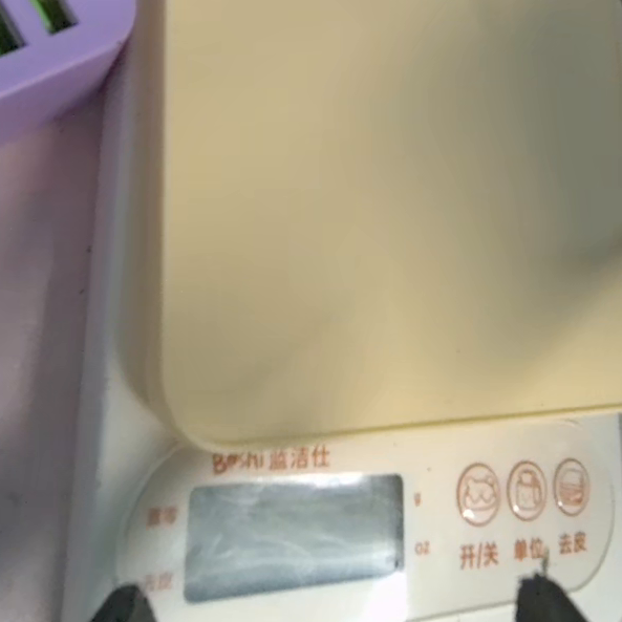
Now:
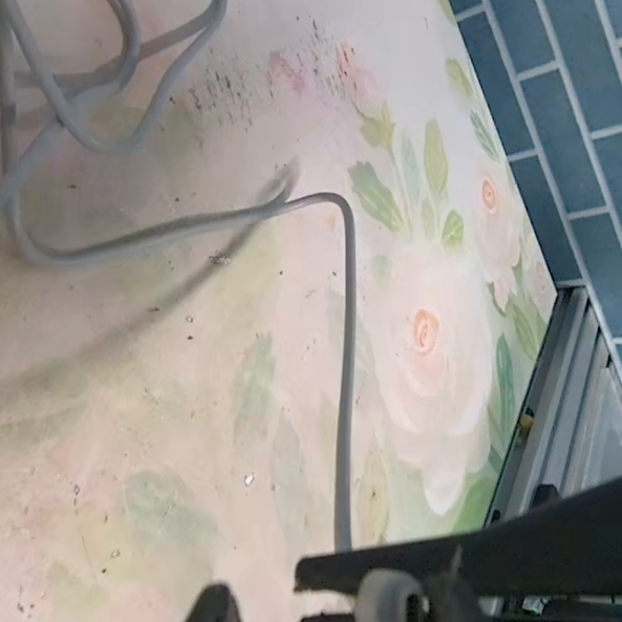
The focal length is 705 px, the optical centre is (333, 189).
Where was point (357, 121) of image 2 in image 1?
out of view
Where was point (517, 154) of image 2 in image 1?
out of view
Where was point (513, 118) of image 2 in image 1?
out of view
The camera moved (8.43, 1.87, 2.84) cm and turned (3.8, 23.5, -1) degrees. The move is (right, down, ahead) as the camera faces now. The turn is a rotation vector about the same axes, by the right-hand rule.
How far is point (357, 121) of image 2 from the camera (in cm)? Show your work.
In image 1: out of view, so can't triangulate
Depth ≈ 37.9 cm
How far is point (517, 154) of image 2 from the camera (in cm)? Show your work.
In image 1: out of view, so can't triangulate
Depth ≈ 61.4 cm
